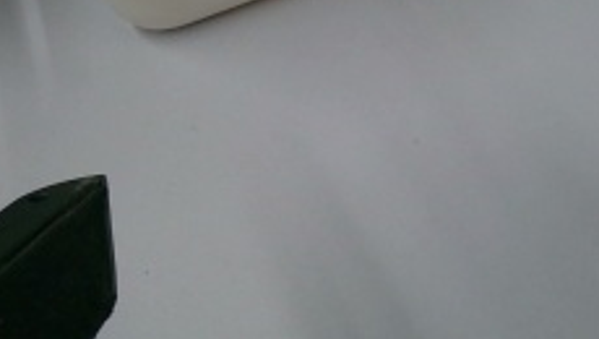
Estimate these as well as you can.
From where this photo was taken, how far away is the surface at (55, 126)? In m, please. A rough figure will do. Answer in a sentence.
Its depth is about 0.29 m.
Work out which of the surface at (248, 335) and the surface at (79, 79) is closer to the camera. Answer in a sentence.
The surface at (248, 335) is in front.
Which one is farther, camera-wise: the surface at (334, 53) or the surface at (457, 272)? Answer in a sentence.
The surface at (334, 53) is more distant.
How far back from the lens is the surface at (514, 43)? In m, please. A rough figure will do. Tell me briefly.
Maybe 0.27 m.
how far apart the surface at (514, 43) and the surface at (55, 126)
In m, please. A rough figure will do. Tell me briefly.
0.23 m
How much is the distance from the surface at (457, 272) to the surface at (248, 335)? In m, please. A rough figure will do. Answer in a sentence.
My estimate is 0.08 m.
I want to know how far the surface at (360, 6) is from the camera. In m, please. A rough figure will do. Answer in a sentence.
I'd say 0.31 m.
